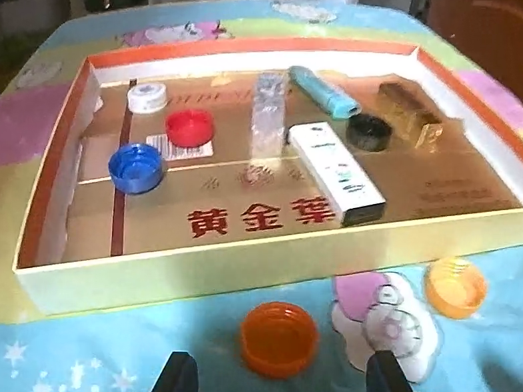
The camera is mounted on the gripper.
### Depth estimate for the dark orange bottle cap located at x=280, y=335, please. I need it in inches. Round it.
About 6 inches.

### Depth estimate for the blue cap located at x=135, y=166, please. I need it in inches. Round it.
About 8 inches.

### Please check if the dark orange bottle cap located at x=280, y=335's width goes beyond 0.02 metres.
Yes.

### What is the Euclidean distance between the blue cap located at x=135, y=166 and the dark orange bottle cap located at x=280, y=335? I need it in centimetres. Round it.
About 13 centimetres.

